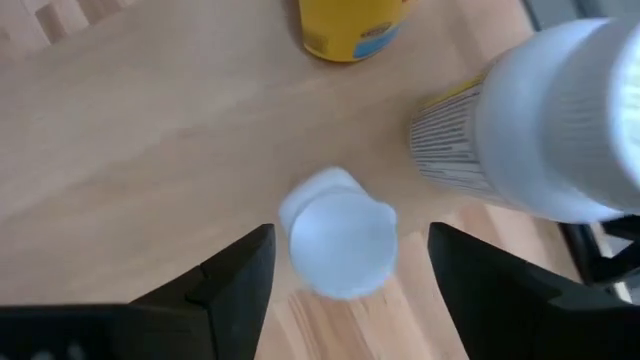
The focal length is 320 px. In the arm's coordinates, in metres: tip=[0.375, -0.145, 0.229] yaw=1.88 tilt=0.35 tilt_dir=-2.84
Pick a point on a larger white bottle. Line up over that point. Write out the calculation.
Larger white bottle: pixel (560, 120)
Where the gripper would land: (356, 233)
Error right in the image: about 0.050 m
Error up in the image: about 0.034 m
Image right, in the arm's axes = (cos(yaw), sin(yaw)) = (cos(1.88), sin(1.88)) = (-0.304, 0.953)
Image up, in the arm's axes = (-sin(yaw), cos(yaw)) = (-0.953, -0.304)
Move = error right * image right + error up * image up = 0.050 * (-0.304, 0.953) + 0.034 * (-0.953, -0.304) = (-0.048, 0.037) m
Goal = tip + move = (0.375, -0.145) + (-0.048, 0.037) = (0.327, -0.108) m
Distance to move = sqrt((-0.048)^2 + 0.037^2) = 0.061 m
Lined up to begin with (within 0.02 m)? 0.061 >= 0.02, so no
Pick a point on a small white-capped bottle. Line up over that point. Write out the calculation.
Small white-capped bottle: pixel (340, 240)
Where the gripper would land: (356, 233)
Error right in the image: about -0.005 m
Error up in the image: about -0.003 m
Image right, in the arm's axes = (cos(yaw), sin(yaw)) = (cos(1.88), sin(1.88)) = (-0.304, 0.953)
Image up, in the arm's axes = (-sin(yaw), cos(yaw)) = (-0.953, -0.304)
Move = error right * image right + error up * image up = -0.005 * (-0.304, 0.953) + (-0.003) * (-0.953, -0.304) = (0.004, -0.004) m
Goal = tip + move = (0.375, -0.145) + (0.004, -0.004) = (0.379, -0.149) m
Distance to move = sqrt(0.004^2 + (-0.004)^2) = 0.006 m
Lined up to begin with (within 0.02 m)? 0.006 < 0.02, so yes
